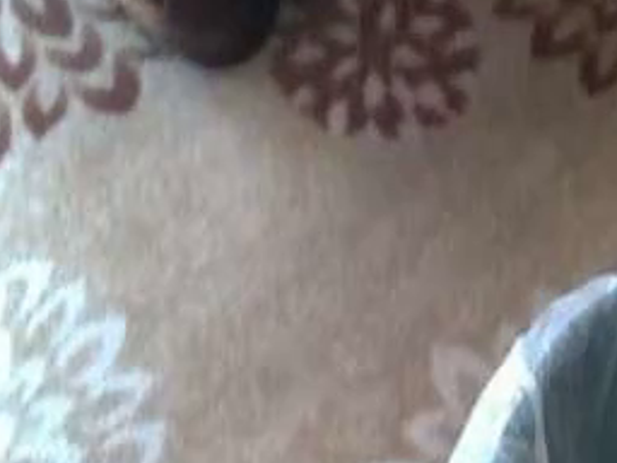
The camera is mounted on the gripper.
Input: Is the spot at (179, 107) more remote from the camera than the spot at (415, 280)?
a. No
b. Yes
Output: b. Yes
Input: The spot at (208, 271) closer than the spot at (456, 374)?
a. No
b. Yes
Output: a. No
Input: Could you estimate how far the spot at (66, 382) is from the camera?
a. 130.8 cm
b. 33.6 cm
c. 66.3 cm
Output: c. 66.3 cm
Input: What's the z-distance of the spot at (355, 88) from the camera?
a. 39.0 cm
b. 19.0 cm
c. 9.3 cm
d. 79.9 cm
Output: d. 79.9 cm
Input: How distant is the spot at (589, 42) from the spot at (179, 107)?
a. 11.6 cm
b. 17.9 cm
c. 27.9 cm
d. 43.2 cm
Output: d. 43.2 cm
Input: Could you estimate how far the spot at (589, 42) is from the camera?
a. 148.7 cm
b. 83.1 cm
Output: b. 83.1 cm
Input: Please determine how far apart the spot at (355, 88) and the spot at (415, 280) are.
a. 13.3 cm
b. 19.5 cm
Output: b. 19.5 cm
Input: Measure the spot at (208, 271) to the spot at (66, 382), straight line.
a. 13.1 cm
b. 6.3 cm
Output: a. 13.1 cm
